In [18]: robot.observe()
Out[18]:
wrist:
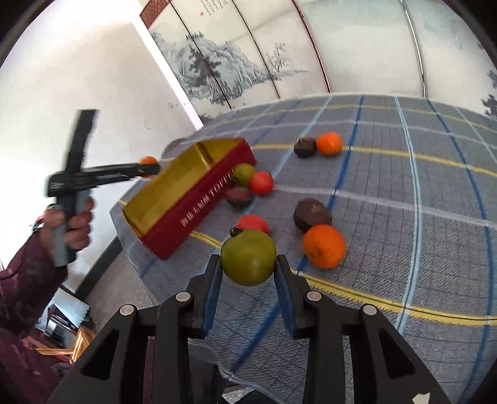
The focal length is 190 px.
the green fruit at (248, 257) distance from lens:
10 cm
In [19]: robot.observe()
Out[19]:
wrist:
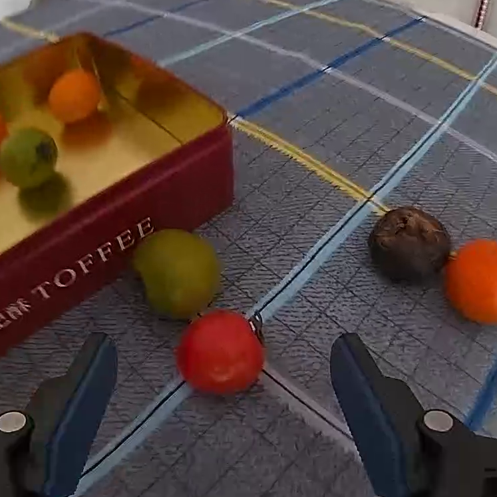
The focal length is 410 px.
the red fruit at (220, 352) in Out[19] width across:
3 cm
